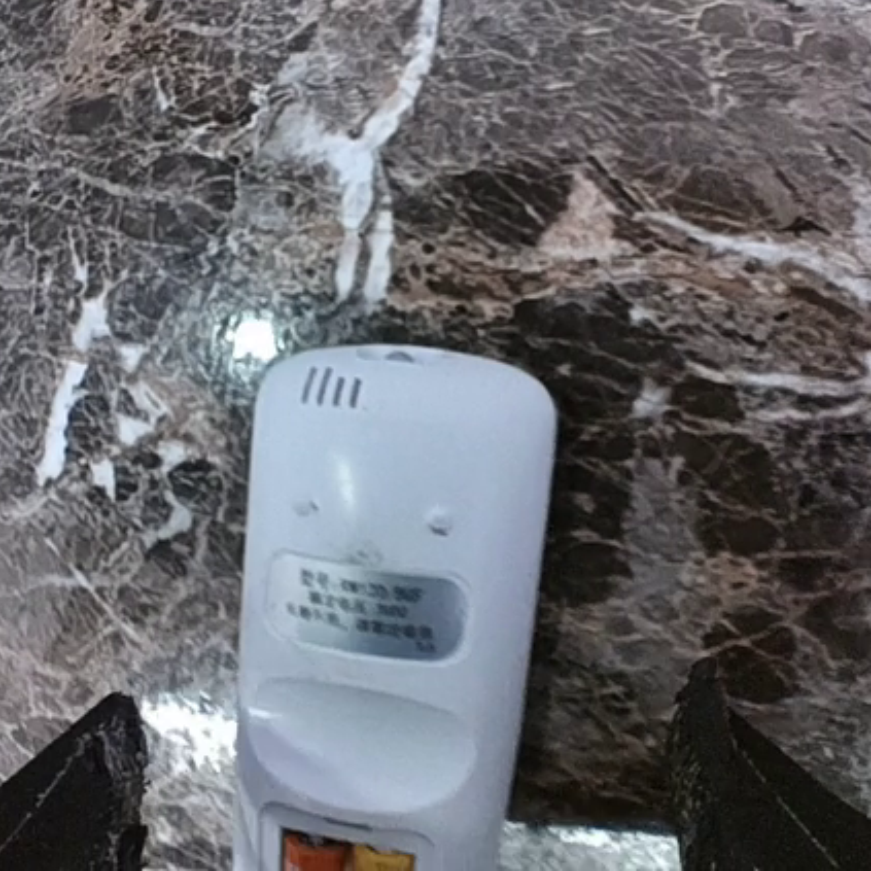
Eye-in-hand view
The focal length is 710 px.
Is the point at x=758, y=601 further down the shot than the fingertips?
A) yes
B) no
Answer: B
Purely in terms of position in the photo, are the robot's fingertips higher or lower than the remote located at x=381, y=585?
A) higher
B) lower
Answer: B
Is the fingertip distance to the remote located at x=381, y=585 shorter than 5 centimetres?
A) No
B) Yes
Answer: B
